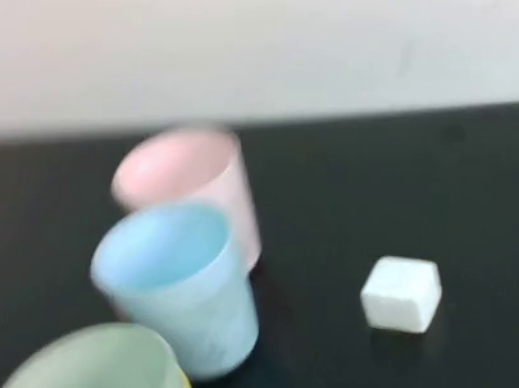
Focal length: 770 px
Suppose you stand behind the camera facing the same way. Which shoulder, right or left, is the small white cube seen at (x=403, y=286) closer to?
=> right
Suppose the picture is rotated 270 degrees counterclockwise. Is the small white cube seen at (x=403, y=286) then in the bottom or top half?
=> bottom
